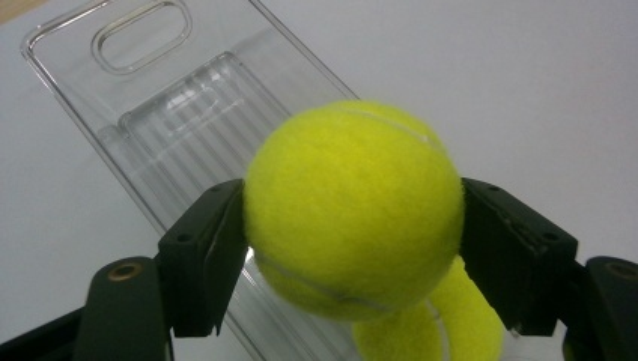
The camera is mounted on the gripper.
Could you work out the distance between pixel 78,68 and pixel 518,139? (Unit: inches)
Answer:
12.2 in
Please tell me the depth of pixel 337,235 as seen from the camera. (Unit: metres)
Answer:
0.067 m
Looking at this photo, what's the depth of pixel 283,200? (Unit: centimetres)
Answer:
7.2 cm
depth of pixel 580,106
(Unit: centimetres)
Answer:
24.1 cm
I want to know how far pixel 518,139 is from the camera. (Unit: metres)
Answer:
0.230 m
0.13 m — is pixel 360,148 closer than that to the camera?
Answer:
yes
